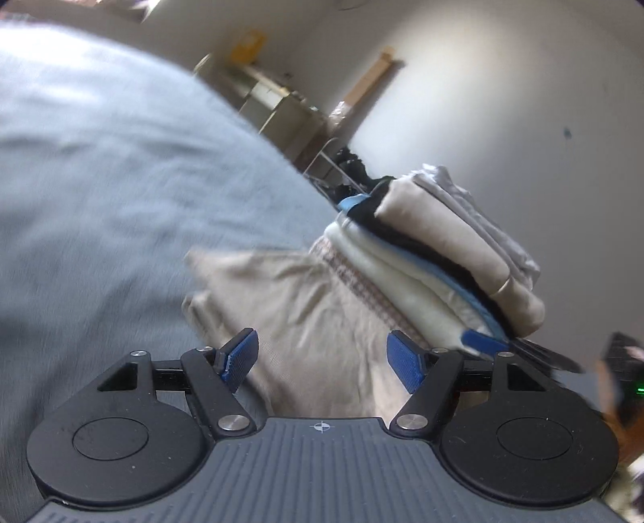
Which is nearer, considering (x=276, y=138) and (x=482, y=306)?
(x=482, y=306)

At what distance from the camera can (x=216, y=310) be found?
0.232m

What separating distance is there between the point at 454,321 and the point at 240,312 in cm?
26.7

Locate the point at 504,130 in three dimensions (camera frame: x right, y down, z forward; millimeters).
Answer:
(980, -725, 1294)

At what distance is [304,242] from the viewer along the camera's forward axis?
472mm

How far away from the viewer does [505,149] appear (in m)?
1.308

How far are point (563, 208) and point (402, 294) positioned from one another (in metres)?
1.433

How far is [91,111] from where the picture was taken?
363 millimetres

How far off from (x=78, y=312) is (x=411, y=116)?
179.8 cm

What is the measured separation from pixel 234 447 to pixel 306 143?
1854mm

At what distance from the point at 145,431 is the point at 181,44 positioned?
6.918 feet

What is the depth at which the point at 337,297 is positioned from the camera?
31.6 centimetres

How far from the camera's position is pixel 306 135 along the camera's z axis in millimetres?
1703

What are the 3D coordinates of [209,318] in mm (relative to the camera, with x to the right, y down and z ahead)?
(-89, 43, 226)

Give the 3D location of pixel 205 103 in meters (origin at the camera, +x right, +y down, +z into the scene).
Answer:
(-0.394, -0.543, 0.857)

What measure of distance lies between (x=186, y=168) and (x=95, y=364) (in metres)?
0.366

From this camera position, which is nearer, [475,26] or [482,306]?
[482,306]

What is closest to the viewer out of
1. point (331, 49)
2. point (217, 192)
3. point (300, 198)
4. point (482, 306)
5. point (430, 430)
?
point (430, 430)

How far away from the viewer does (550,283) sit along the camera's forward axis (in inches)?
49.29

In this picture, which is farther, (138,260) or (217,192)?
(217,192)

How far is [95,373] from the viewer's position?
0.134 metres

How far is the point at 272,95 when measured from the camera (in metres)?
1.497

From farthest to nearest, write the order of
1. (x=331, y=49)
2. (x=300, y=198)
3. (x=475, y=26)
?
1. (x=331, y=49)
2. (x=475, y=26)
3. (x=300, y=198)
